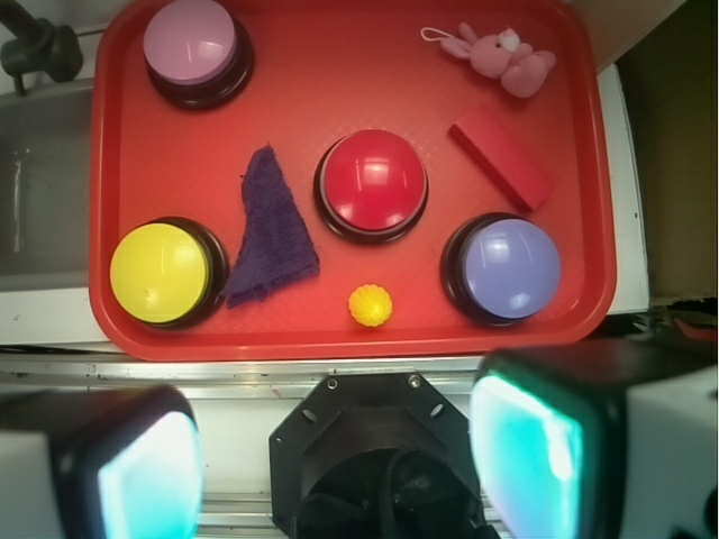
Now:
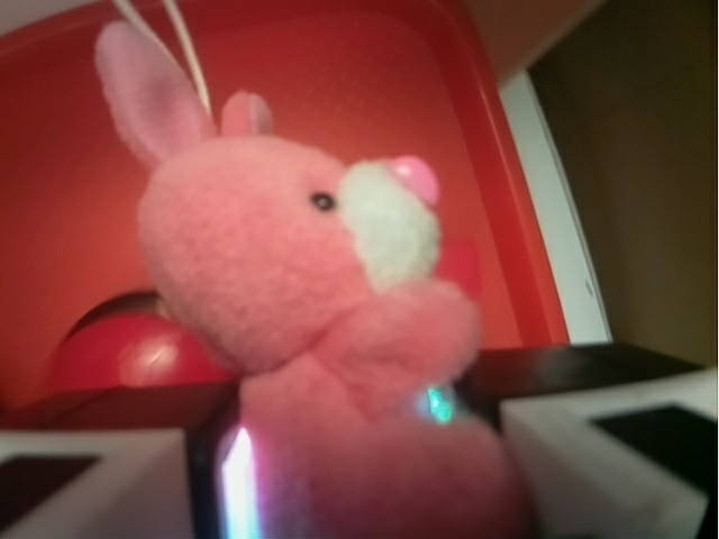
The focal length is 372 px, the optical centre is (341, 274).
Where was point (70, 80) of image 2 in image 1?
[347, 29]
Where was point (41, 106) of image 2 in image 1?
[328, 40]
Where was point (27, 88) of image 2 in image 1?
[321, 28]
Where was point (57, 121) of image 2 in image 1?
[337, 51]
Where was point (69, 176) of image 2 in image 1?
[338, 82]
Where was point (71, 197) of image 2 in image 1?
[337, 94]
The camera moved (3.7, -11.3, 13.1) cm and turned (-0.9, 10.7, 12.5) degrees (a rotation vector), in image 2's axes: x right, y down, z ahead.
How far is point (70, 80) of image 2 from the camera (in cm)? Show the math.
Same point in image 1: (347, 29)
Lens distortion: too large to triangulate
Depth ≈ 17.4 cm
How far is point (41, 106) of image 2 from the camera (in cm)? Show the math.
Same point in image 1: (328, 40)
Lens distortion: too large to triangulate
Depth ≈ 17.2 cm
